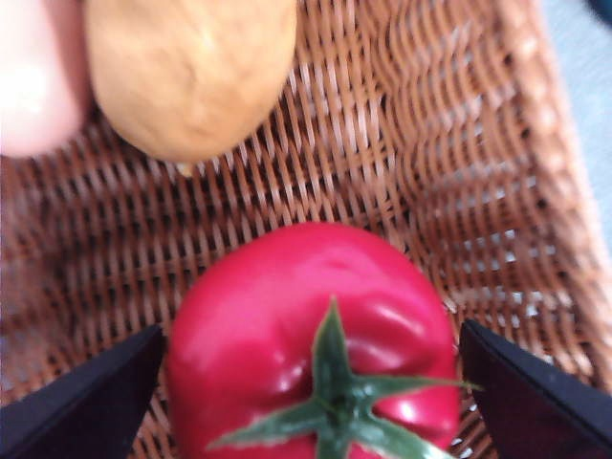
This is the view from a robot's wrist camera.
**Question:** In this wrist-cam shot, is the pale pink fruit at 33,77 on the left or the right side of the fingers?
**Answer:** left

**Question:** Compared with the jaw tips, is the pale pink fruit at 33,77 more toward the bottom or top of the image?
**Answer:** top

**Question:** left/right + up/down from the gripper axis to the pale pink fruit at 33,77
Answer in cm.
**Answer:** left: 8.1 centimeters and up: 6.8 centimeters

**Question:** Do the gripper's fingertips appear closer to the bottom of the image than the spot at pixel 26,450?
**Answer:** no

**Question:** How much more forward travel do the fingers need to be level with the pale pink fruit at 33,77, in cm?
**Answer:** approximately 2.7 centimeters

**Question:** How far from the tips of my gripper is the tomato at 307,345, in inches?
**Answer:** approximately 1.2 inches

